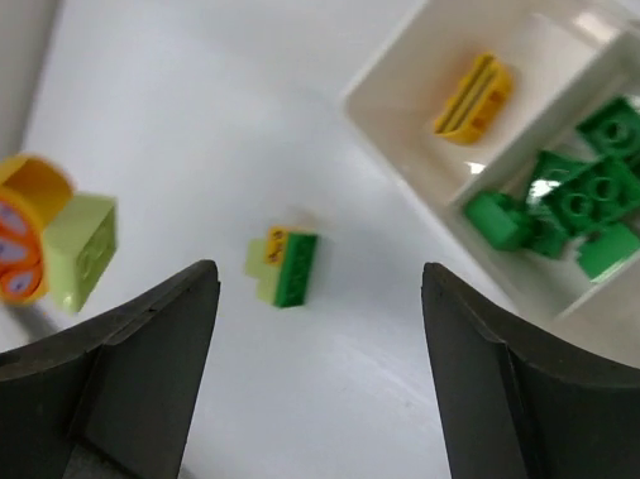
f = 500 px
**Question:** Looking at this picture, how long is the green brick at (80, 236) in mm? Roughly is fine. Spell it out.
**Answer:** Fifty-four millimetres

